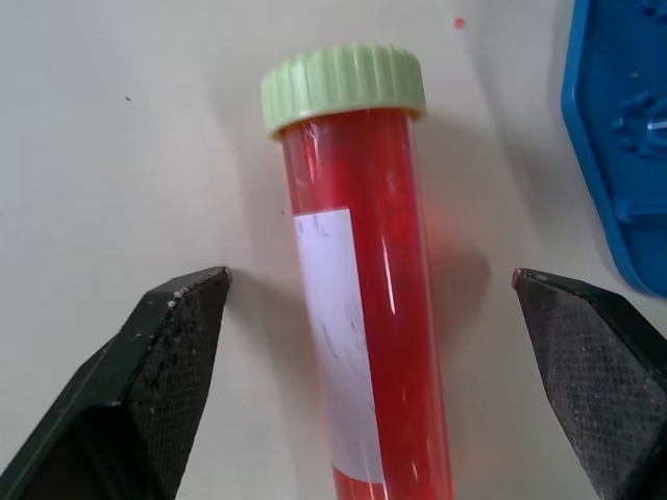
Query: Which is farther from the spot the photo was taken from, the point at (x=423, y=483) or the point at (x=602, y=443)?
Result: the point at (x=423, y=483)
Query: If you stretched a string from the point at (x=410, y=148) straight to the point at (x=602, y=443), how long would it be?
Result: 2.5 inches
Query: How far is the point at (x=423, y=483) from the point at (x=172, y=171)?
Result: 3.7 inches
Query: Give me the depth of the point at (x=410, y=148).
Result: 3.4 inches
